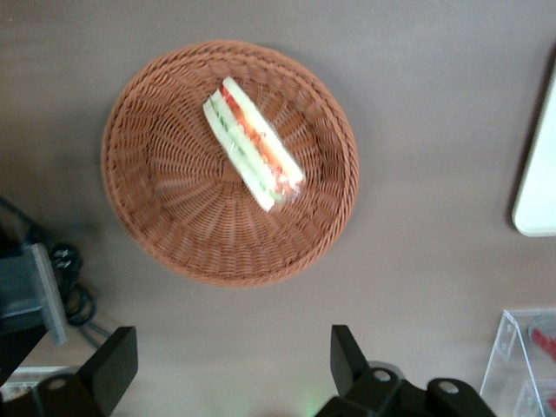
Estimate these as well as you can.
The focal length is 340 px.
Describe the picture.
A top-down view shows a wrapped sandwich in a round woven basket on a grey surface, with black gripper parts at the bottom edge and other items at the sides.

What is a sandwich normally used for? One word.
Eating

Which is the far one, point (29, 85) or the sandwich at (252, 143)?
point (29, 85)

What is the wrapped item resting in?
The wrapped sandwich is in the round wicker basket.

